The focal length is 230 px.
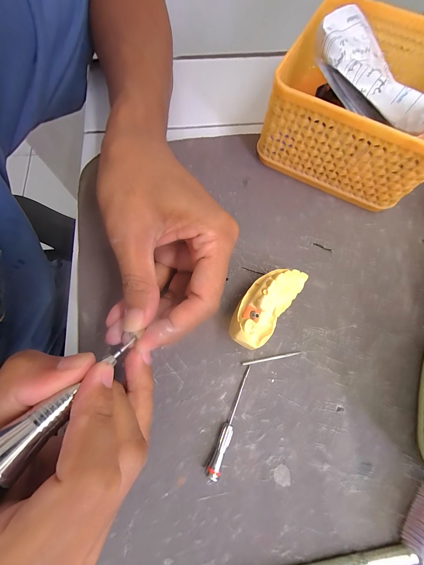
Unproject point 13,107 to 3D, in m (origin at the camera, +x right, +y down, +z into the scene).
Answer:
(-0.183, -0.161, 0.211)

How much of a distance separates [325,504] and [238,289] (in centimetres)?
14.2

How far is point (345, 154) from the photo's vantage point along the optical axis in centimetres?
16.7

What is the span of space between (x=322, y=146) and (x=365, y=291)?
0.114m

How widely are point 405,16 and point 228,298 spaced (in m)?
0.255

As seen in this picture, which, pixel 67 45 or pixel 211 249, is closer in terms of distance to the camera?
pixel 211 249

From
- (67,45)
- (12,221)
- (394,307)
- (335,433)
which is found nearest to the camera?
(335,433)

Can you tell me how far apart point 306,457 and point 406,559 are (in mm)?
66

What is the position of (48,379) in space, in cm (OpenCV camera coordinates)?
(-6.7, 4.0, 9.4)

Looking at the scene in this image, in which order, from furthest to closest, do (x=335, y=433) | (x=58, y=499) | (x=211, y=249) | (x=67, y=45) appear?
(x=67, y=45) > (x=335, y=433) > (x=211, y=249) > (x=58, y=499)

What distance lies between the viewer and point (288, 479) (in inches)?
5.57

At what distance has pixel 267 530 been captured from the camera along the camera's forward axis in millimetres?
134

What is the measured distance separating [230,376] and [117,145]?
157mm

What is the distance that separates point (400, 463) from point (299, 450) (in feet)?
0.209

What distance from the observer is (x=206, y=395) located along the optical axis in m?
0.154

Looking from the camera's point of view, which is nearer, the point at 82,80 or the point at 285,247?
the point at 285,247

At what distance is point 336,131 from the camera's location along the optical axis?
15.7 cm

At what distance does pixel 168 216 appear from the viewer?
12.3cm

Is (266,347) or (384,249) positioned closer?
(266,347)

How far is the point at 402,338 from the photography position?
0.168 metres

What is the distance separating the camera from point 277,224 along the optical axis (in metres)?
0.195

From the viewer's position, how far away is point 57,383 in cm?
9.5

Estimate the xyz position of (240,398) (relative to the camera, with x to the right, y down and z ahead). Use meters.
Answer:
(0.019, 0.078, 0.155)
